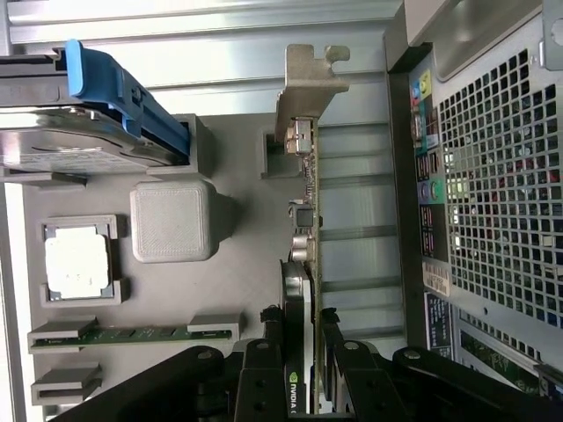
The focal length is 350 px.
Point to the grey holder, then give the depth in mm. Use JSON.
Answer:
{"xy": [215, 323], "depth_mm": 240}

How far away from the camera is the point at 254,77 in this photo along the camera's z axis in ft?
0.86

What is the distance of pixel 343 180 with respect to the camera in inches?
10.50

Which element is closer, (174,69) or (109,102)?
(109,102)

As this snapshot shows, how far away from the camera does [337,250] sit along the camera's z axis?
0.27 metres

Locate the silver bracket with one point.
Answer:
(308,83)

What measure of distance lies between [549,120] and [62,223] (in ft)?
0.94

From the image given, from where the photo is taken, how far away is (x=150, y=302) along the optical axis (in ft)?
0.85

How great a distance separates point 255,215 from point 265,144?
0.06 metres

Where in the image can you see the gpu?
[310, 201]

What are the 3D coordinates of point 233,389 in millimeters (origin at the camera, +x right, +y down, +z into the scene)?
(-13, 50, 99)

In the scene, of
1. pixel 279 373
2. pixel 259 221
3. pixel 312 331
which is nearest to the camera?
pixel 279 373

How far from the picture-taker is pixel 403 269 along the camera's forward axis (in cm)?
25.2

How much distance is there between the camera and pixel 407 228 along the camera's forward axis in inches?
9.86

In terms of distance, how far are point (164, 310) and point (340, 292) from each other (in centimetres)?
13.5

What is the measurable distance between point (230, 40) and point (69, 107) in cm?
18.5

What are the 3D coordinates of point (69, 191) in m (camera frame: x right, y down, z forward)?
(-0.158, -0.018, 0.256)

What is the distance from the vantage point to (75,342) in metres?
0.23

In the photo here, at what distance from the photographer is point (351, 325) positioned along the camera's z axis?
26.8 centimetres

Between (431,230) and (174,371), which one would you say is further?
(431,230)
